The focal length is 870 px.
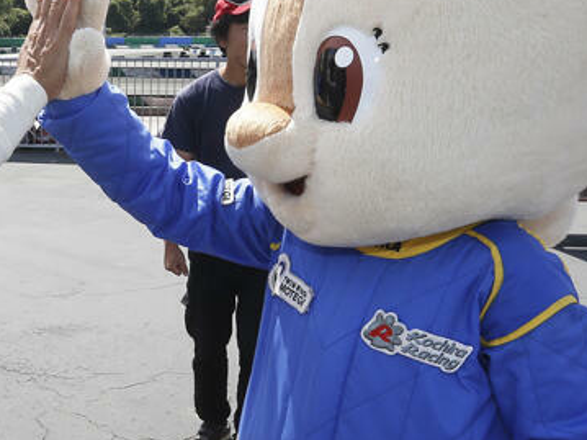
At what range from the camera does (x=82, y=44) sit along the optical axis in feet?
5.81

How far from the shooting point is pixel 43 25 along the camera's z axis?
1671mm

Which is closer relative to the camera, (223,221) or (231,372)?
(223,221)

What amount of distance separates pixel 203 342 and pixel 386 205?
2341 millimetres

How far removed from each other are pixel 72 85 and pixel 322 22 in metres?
0.59

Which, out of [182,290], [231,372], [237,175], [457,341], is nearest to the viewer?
[457,341]

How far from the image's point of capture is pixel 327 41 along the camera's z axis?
1.48m

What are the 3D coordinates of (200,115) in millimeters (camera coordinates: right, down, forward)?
(-383, -425, 3555)

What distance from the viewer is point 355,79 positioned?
146cm

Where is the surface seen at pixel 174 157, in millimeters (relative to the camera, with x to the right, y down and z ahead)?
(-278, -145, 2019)

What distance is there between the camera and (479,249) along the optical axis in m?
1.53

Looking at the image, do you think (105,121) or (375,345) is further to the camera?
(105,121)

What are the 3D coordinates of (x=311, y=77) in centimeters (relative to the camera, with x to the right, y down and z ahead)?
(2, -24, 151)

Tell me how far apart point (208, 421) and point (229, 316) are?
48 centimetres

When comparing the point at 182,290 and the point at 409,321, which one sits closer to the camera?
the point at 409,321

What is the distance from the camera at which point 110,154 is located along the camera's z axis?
6.15 feet

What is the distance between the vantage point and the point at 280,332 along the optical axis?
1.69m

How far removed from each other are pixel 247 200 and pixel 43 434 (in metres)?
2.26

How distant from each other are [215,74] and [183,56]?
59.7 ft

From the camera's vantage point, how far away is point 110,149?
1.87 metres

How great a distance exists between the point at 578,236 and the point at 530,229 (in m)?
6.59

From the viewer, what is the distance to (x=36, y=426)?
382 cm

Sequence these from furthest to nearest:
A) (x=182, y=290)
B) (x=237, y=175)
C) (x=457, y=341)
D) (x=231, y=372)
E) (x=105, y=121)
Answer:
(x=182, y=290)
(x=231, y=372)
(x=237, y=175)
(x=105, y=121)
(x=457, y=341)
